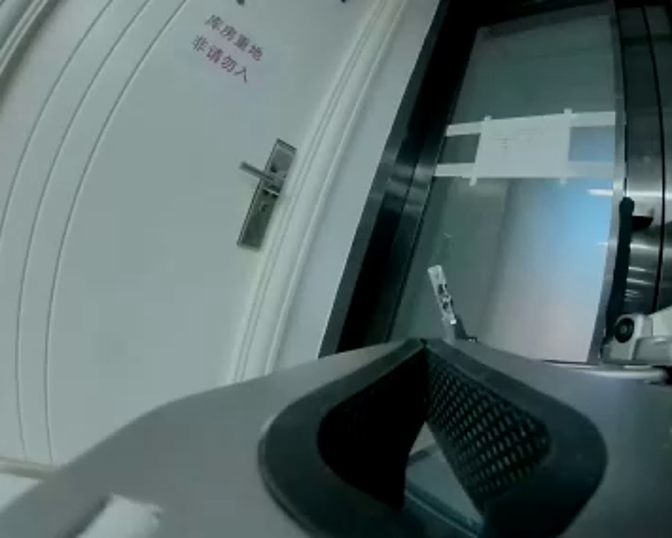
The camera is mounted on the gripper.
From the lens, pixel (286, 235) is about 35.2in away.
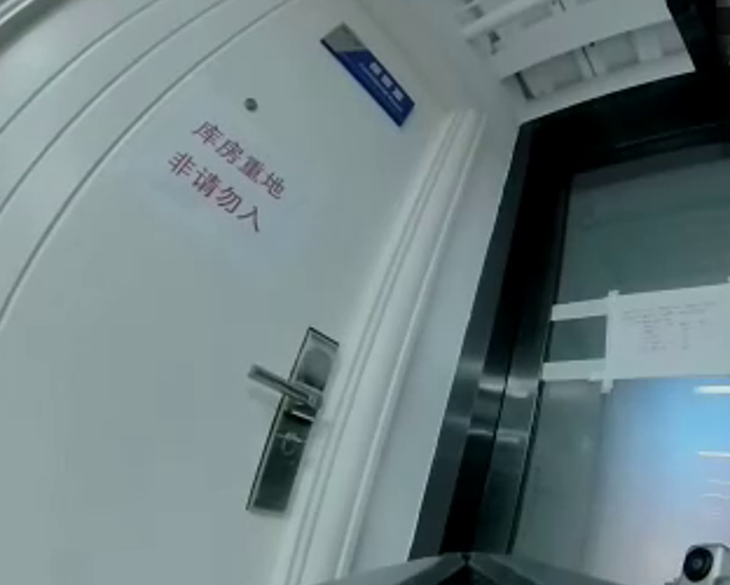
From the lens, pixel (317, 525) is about 21.3in away.
